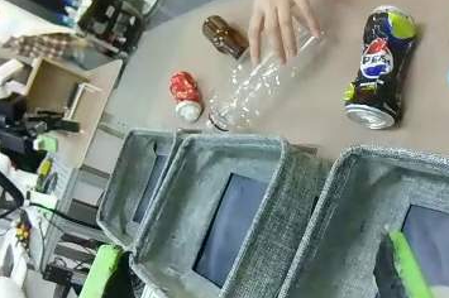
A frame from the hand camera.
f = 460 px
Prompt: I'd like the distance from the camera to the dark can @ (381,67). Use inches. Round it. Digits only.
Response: 18

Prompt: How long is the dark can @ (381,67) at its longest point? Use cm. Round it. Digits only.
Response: 14

